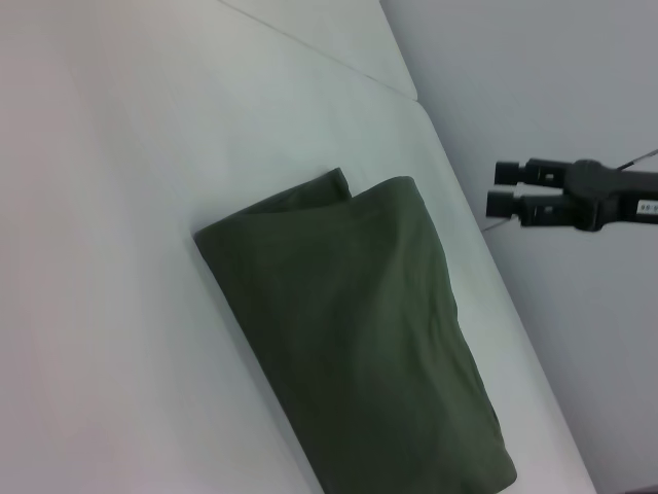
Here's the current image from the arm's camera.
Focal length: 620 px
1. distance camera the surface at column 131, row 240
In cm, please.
Estimated at 30.8 cm.
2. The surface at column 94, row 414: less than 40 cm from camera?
yes
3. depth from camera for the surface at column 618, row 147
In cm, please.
Close to 78.7 cm.
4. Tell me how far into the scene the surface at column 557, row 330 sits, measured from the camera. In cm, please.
It's roughly 83.3 cm from the lens.
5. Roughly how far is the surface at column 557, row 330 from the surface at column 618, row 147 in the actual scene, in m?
Approximately 0.245 m.
